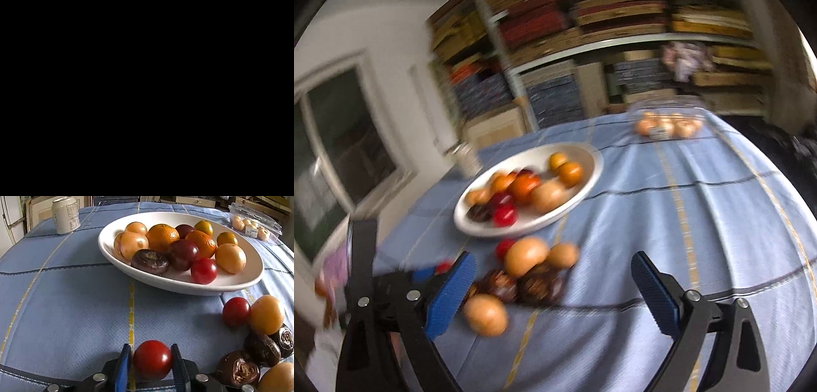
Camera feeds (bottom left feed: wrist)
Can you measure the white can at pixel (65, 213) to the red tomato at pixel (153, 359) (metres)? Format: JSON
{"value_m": 0.351}

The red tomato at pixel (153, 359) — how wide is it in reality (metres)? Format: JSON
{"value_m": 0.027}

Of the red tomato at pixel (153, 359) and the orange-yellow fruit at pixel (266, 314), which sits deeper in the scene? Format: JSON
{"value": "orange-yellow fruit"}

